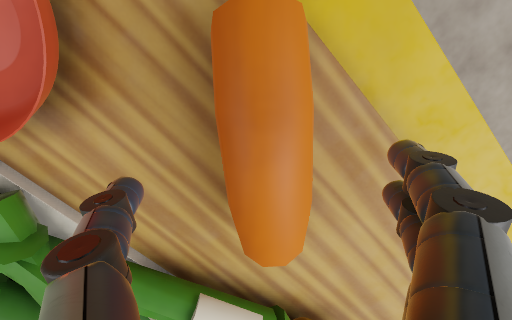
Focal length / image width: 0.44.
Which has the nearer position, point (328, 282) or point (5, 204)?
point (5, 204)

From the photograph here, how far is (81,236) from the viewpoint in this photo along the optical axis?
0.261 ft

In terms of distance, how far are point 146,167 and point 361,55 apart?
328 millimetres

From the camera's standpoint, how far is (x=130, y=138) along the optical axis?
303mm

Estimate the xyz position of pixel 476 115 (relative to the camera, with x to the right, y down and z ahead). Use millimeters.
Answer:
(325, -66, 346)

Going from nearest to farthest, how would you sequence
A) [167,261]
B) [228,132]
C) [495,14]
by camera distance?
[228,132]
[167,261]
[495,14]

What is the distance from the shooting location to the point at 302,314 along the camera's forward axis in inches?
17.09

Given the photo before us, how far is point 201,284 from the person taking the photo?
1.334 feet

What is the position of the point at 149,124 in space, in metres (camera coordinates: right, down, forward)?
(-0.134, -0.045, 0.296)

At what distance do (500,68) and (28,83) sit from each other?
160.5 centimetres

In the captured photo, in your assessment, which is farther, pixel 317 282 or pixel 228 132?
pixel 317 282

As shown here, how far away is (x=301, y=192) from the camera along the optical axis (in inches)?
8.31

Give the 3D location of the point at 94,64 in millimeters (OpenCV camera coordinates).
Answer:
(-185, -109, 269)

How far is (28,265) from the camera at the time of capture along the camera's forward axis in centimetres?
29.9

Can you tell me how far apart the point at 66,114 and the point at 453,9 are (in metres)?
1.374

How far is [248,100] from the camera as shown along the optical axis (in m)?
0.172

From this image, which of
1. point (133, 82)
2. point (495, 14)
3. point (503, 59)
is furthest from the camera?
point (503, 59)

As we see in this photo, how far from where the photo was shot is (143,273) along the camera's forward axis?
348mm

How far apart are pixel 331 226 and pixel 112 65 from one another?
0.358 meters

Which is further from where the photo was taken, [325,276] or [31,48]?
[325,276]

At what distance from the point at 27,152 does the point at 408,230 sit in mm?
428

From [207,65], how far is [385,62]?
0.238 meters

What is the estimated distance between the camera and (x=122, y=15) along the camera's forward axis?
249 millimetres
